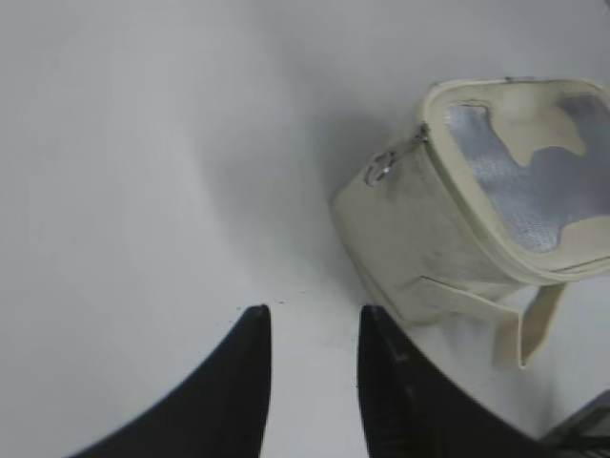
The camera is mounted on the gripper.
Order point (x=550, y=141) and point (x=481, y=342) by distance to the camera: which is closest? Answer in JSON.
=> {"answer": "point (x=550, y=141)"}
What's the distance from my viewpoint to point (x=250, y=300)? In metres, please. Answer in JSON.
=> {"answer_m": 0.353}
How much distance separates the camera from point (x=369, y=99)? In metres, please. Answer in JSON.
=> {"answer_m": 0.486}
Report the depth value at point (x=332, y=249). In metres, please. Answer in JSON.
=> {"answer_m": 0.396}
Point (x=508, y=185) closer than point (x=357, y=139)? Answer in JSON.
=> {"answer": true}
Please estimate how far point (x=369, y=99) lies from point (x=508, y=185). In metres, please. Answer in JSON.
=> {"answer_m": 0.222}
